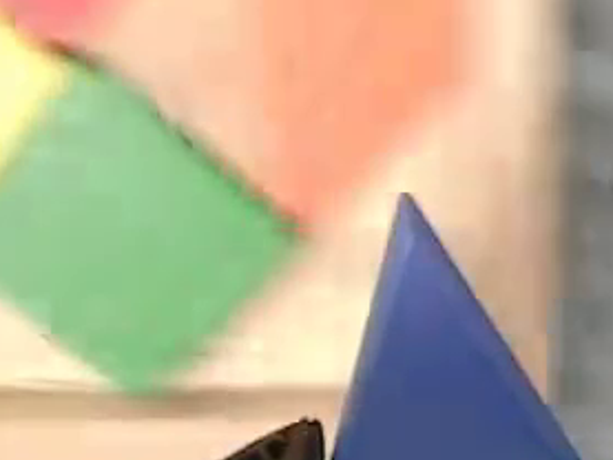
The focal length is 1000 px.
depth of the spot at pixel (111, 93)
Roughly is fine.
5 inches

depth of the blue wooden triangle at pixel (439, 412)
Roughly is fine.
4 inches

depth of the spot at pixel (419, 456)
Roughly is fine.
4 inches

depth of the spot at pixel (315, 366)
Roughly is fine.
6 inches

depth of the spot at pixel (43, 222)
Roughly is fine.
6 inches

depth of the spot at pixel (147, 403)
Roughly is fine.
6 inches

